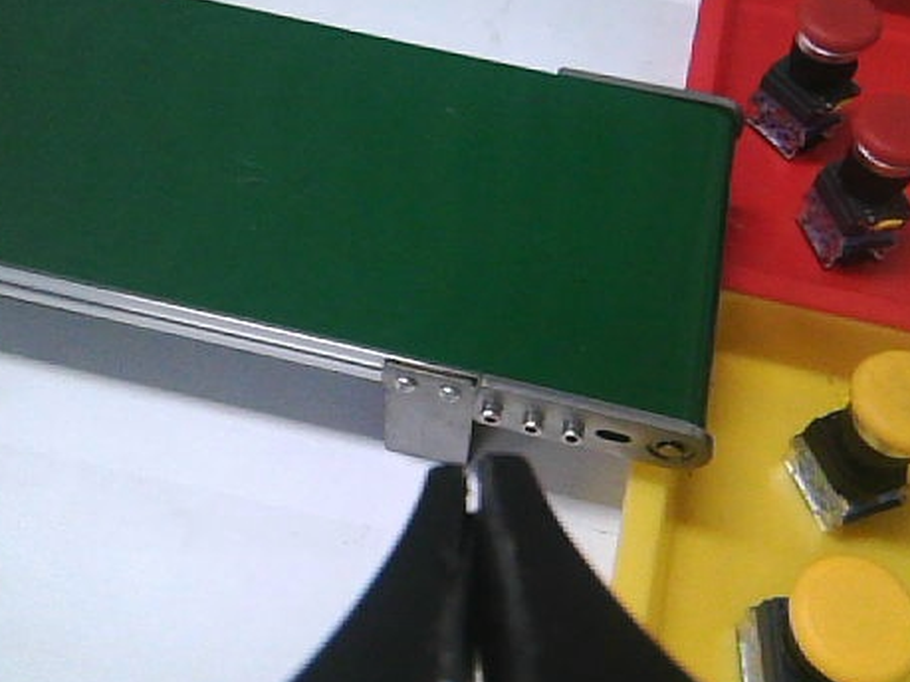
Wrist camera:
> Which way is the red-capped button at pixel <841, 20> from the fingertips, left or right, and how far? No need to be exact.
Just about 16 cm to the right.
> To point the jaws dead-on at the yellow button at pixel <855, 615>, how much should they move horizontally and vertically in the gripper's frame? No need to be exact.
That's 11 cm to the right and 12 cm down.
> How deep is the yellow button at pixel <855, 615> relative to the fingertips, in the gripper's pointing direction? No need to be exact.
13 cm along the approach axis.
